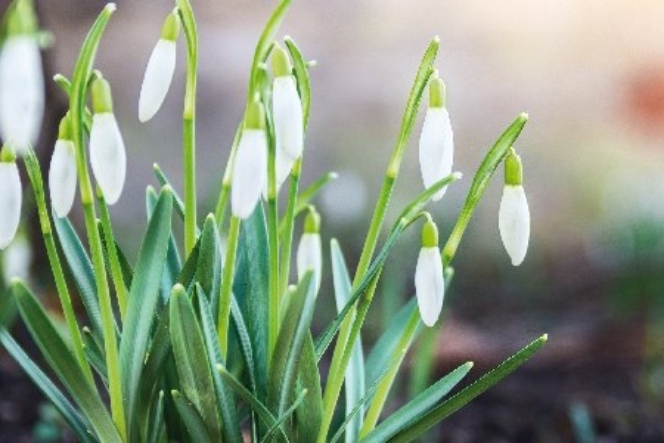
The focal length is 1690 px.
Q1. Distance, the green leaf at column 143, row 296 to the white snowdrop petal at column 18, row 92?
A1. The green leaf at column 143, row 296 and the white snowdrop petal at column 18, row 92 sit about 58mm from each other.

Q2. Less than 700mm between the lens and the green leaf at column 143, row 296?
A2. yes

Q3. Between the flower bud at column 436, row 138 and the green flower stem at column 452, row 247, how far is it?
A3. The distance separating the green flower stem at column 452, row 247 and the flower bud at column 436, row 138 is roughly 28mm.

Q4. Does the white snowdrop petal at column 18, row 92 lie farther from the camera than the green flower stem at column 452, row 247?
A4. no

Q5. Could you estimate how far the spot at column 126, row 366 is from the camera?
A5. Along the camera's viewing axis, the spot at column 126, row 366 is 363mm out.

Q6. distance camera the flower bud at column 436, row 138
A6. The flower bud at column 436, row 138 is at a depth of 359mm.

